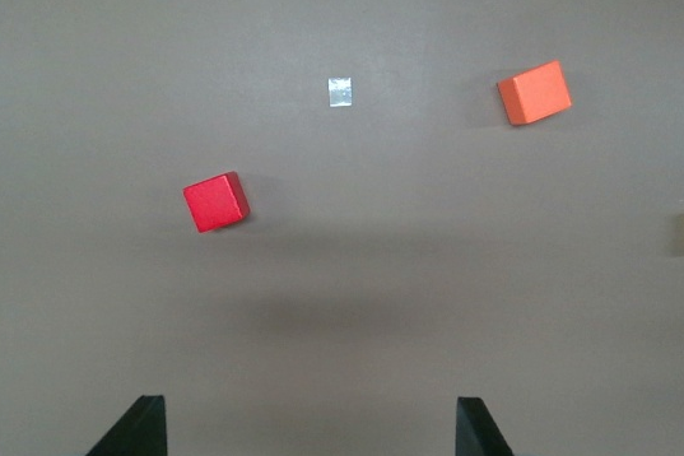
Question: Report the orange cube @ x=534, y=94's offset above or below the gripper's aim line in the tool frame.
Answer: 161 mm up

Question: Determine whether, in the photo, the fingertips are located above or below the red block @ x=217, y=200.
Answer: below

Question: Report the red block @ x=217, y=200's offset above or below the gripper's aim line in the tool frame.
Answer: 54 mm up

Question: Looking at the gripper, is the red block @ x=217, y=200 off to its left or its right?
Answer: left

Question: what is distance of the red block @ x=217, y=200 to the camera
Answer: 501 mm

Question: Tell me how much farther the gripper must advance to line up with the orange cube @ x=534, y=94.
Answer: 348 mm

